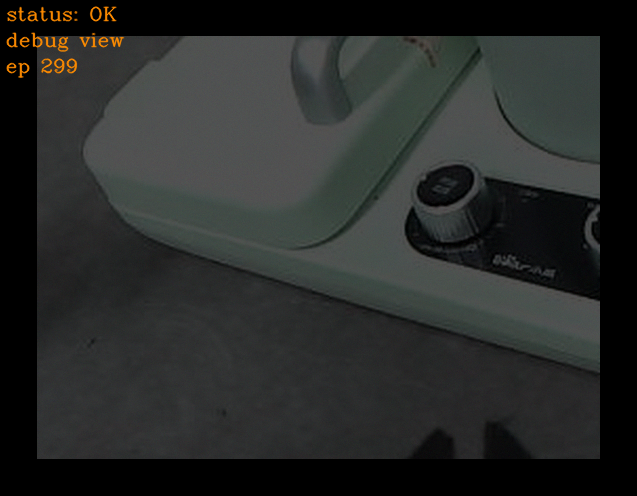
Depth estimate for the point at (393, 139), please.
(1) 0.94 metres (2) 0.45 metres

2

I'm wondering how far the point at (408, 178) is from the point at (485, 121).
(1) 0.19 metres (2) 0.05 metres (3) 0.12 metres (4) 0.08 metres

2

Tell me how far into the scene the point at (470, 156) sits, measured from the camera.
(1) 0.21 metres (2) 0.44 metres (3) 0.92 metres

2

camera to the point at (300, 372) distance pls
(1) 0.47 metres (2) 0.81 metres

1

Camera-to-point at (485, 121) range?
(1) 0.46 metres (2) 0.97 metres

1

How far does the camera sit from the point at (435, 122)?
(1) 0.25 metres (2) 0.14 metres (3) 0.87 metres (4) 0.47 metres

4

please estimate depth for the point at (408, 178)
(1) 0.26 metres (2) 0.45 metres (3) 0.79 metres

2

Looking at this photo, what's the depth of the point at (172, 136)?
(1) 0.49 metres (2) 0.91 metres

1

